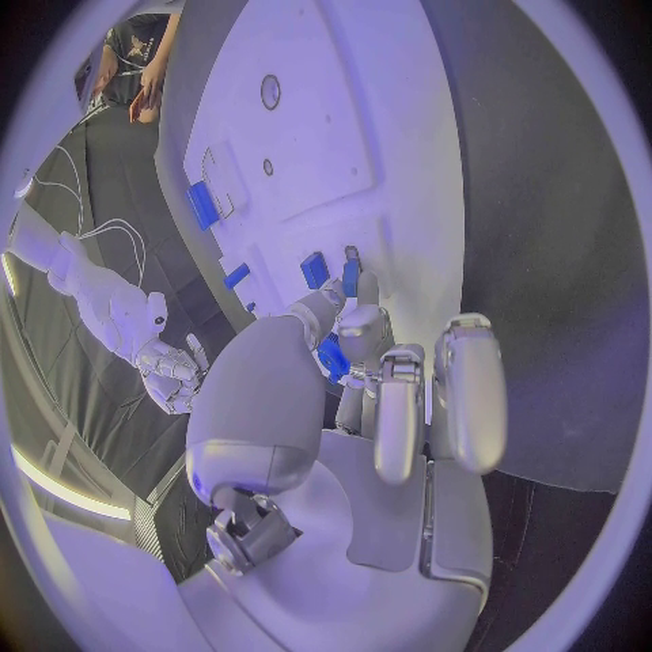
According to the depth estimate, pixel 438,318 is 124 mm from the camera.
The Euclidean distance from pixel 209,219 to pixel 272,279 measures 131 mm.
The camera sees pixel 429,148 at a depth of 68 mm.
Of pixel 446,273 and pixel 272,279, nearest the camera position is pixel 446,273.
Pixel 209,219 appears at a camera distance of 229 mm.
